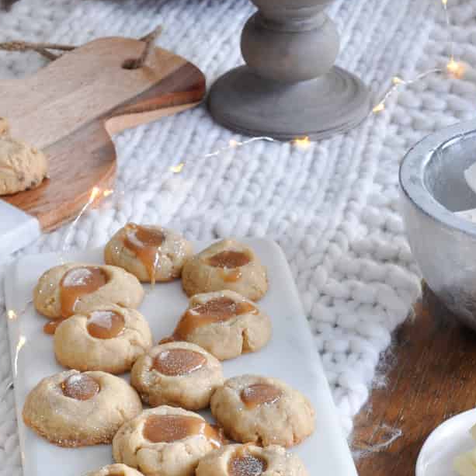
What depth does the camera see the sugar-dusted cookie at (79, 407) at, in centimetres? Around 92.1cm.
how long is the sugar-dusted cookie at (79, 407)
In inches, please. Around 2.4in.
